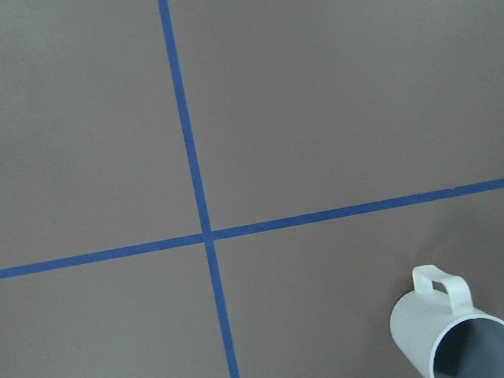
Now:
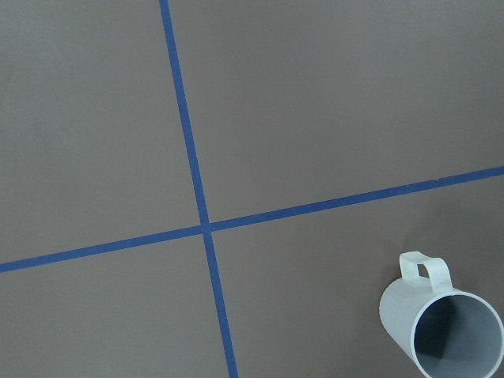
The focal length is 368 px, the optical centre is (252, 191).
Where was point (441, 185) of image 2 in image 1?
[456, 194]
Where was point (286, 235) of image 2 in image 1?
[293, 244]
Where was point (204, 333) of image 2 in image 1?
[204, 346]
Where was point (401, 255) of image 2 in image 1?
[415, 269]
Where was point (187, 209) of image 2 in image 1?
[187, 216]
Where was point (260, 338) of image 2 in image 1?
[263, 351]
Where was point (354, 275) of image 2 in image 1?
[363, 287]
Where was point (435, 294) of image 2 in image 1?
[456, 316]
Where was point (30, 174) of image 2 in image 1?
[18, 176]
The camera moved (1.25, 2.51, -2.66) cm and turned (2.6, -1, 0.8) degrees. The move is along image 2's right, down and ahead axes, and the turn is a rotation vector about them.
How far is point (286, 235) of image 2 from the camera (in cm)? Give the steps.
Match in image 1: (293, 244)
Lens distortion: small
Corrected for the turn = (293, 244) rotated by (-2.6, 1, -0.8) degrees = (301, 261)
Parallax in y = 261 − 235 = 26 px
Pixels from centre = 261 − 191 = 70 px
Depth = (focal length × move down − pixels from centre × move ahead) / parallax = (368 × 2.51 − 70 × (-2.66)) / 26 = (923.68 − (-186.2)) / 26 = 1109.88 / 26 = 42.7 cm
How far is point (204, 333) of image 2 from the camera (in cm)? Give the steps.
Match in image 1: (204, 346)
Lens distortion: small
Corrected for the turn = (204, 346) rotated by (-2.6, 1, -0.8) degrees = (212, 366)
Parallax in y = 366 − 333 = 33 px
Pixels from centre = 366 − 191 = 175 px
Depth = (focal length × move down − pixels from centre × move ahead) / parallax = (368 × 2.51 − 175 × (-2.66)) / 33 = (923.68 − (-465.5)) / 33 = 1389.18 / 33 = 42.1 cm
